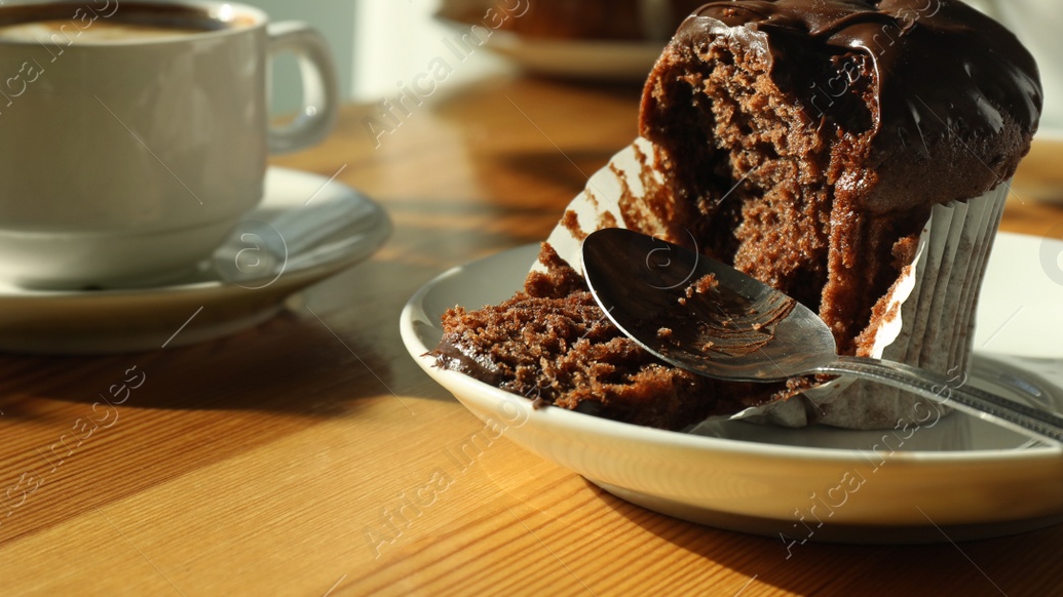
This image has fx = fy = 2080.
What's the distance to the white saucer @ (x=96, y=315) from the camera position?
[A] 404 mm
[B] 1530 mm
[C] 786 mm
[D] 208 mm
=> [A] 404 mm
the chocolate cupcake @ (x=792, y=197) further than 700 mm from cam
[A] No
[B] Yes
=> [A] No
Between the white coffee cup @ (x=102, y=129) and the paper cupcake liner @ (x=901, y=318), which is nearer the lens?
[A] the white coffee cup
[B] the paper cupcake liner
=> [B] the paper cupcake liner
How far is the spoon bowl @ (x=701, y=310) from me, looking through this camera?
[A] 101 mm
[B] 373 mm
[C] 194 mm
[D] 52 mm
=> [B] 373 mm
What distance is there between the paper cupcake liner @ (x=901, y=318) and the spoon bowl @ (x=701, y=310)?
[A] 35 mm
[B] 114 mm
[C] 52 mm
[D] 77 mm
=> [A] 35 mm
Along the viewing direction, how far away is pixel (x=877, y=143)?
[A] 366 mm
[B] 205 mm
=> [A] 366 mm
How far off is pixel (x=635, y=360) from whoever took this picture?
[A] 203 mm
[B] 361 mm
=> [B] 361 mm
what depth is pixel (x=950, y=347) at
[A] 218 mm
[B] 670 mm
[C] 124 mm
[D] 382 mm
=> [D] 382 mm
